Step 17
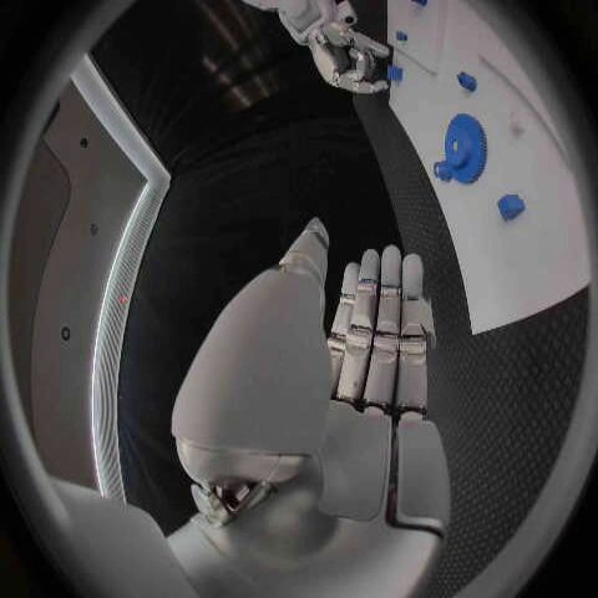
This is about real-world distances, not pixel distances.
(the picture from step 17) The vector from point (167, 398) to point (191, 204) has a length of 1128 mm.
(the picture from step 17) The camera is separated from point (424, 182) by 206 mm.
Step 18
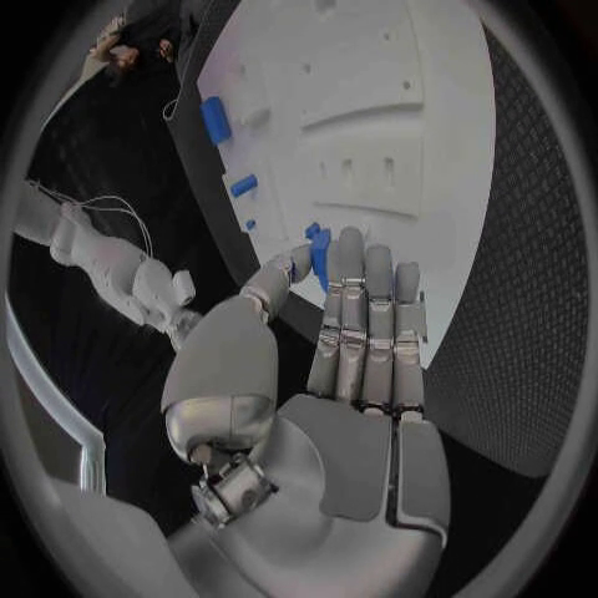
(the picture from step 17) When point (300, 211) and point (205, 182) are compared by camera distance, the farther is point (205, 182).
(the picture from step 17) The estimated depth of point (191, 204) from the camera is 1088 mm.
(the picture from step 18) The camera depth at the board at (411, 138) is 79 mm.
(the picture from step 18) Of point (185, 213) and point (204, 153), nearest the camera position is point (204, 153).
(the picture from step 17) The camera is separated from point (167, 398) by 645 mm.
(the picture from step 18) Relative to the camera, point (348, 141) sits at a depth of 110 mm.
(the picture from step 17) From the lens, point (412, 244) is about 286 mm away.
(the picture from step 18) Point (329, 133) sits 123 mm from the camera.
